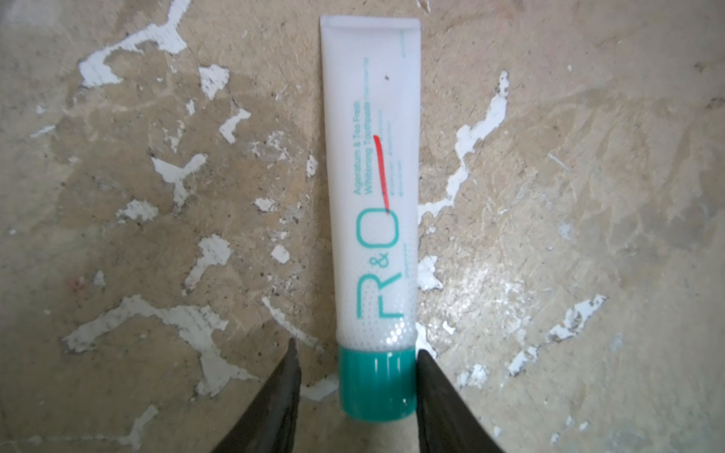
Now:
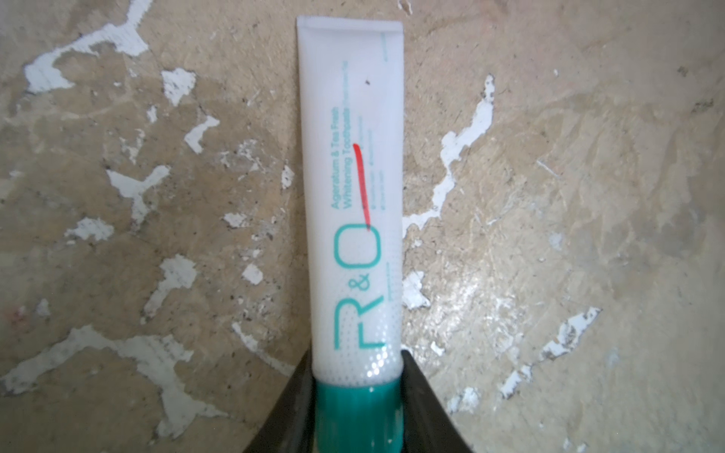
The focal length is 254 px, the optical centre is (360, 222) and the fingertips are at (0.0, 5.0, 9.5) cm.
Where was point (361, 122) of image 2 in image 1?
[380, 115]
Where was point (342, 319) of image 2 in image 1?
[363, 292]
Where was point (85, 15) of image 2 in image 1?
[130, 16]
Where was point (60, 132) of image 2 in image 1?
[111, 123]
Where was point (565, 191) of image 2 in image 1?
[576, 184]
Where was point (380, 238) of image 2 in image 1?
[398, 221]
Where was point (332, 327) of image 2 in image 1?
[355, 298]
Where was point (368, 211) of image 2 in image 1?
[387, 197]
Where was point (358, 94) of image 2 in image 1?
[378, 89]
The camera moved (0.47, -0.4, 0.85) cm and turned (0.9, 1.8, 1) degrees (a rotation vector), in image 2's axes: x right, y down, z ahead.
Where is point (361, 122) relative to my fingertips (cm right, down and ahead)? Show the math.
In image 1: (380, 115)
Lens distortion: small
With the camera's turn undone = (380, 115) rotated by (-0.9, -1.8, -1) degrees = (370, 120)
Disparity in x = 370 - 361 = 9 px, too small to triangulate
Estimated depth: about 9.2 cm
Right of the camera: about 0.0 cm
Down from the camera: about -3.4 cm
From the fingertips = (right, down, depth) - fingertips = (0.0, -3.4, 9.2) - (0.0, 5.0, 9.5) = (0.0, -8.4, -0.3) cm
Would the fingertips close on that exact spot? no
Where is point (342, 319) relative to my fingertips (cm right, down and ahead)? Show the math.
In image 1: (363, 292)
Lens distortion: small
With the camera's turn undone = (363, 292) rotated by (-0.9, -1.8, -1) degrees = (356, 296)
Disparity in y = 296 - 319 = -23 px
Pixels from centre = 296 - 222 = 74 px
Depth = (focal length * move down - pixels from centre * move ahead) / disparity = (254 * (-0.4) - 74 * 0.85) / (-23) = (-101.6 - 62.9) / (-23) = -164.5 / (-23) = 7.2 cm
Right of the camera: about -0.5 cm
Down from the camera: about 2.5 cm
From the fingertips = (right, down, depth) - fingertips = (-0.5, 2.5, 7.2) - (0.0, 5.0, 9.5) = (-0.5, -2.5, -2.3) cm
Would the fingertips close on that exact spot? no
